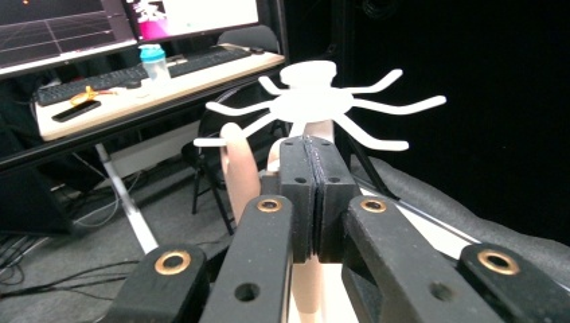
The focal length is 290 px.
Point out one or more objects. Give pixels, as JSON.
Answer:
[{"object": "white spoked hub", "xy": [316, 102]}]

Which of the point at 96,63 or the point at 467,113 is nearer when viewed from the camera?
the point at 467,113

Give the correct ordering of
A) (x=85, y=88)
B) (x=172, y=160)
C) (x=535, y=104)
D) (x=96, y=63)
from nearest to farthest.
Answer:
(x=535, y=104) → (x=85, y=88) → (x=96, y=63) → (x=172, y=160)

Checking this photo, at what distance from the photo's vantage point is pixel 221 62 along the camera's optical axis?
1432 mm

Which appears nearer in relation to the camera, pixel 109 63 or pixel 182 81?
pixel 182 81

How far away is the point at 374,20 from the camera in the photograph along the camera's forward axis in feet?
4.23

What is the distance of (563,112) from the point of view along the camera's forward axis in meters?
0.94

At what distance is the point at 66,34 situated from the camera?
4.037ft

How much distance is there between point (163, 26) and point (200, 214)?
0.99 metres

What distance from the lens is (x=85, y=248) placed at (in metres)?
1.50

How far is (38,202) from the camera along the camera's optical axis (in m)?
1.30

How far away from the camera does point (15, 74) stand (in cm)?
117.4

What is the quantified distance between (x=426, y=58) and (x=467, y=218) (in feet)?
2.43

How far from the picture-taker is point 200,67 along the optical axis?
1380 mm

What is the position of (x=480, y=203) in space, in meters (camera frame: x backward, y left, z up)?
(-1.297, -0.877, -0.189)

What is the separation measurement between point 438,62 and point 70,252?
1.95 meters

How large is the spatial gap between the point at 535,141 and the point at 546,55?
297 mm

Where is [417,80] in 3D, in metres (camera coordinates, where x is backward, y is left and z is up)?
(-1.264, -0.577, 0.355)
